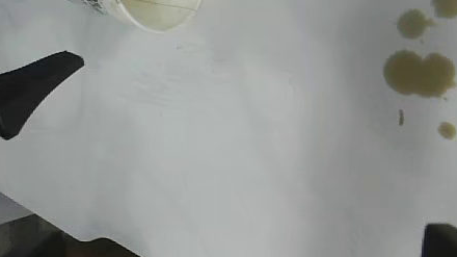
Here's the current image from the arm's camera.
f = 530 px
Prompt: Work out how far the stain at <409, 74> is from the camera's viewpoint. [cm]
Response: 32.2 cm

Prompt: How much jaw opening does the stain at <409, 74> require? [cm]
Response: 2.2 cm

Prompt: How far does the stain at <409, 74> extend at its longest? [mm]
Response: 41 mm

